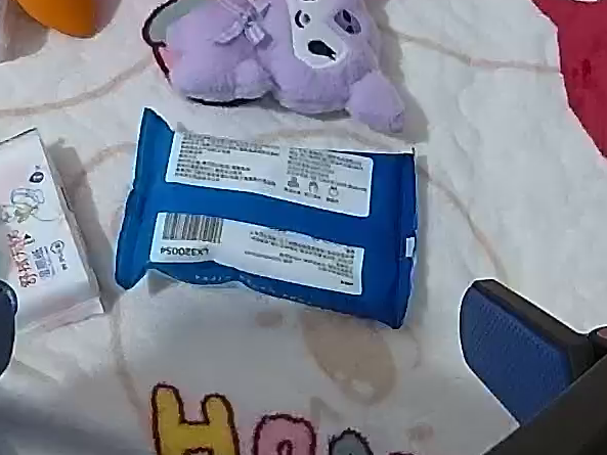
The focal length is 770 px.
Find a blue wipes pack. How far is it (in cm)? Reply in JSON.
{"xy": [270, 221], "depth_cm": 31.5}
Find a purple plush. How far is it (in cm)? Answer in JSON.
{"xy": [301, 47], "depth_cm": 35.0}
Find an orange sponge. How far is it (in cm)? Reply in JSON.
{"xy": [55, 1], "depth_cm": 38.0}
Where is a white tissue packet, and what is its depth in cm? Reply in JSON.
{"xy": [35, 231], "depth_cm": 31.7}
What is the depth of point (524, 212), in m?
0.34
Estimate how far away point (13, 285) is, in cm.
30.1
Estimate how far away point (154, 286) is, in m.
0.32
